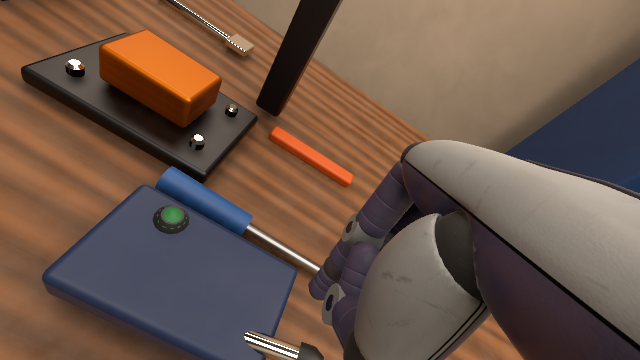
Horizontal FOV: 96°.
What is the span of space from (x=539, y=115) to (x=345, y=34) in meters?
1.71

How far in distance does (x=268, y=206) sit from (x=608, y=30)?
8.764ft

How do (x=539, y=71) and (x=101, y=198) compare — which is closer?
(x=101, y=198)

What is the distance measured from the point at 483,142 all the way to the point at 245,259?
2.81 meters

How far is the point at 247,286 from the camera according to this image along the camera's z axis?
11.73 inches

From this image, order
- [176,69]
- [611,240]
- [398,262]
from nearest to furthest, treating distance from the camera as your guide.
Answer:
[611,240] < [398,262] < [176,69]

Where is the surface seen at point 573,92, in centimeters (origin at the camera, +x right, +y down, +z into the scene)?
(191.5, -66.1, 218.5)

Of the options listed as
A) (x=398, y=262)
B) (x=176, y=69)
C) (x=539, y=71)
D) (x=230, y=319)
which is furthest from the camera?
(x=539, y=71)

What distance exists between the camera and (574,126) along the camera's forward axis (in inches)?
70.18

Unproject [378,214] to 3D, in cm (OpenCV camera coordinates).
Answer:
(2.9, 1.7, 14.2)

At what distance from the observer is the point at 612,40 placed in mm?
1937

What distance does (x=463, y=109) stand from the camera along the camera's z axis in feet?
8.13

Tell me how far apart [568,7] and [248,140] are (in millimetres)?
2467

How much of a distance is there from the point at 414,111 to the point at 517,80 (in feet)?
2.57

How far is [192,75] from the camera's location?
40.8 cm

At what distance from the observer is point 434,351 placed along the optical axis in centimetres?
7.9

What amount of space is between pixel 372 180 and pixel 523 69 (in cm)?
226.1

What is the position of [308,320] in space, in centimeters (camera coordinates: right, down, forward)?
(-1.5, 18.2, 37.4)

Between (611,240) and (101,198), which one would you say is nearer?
(611,240)

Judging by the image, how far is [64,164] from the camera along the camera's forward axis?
0.34 meters

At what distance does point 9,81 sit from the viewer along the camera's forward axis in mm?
367

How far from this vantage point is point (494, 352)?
1.646 ft
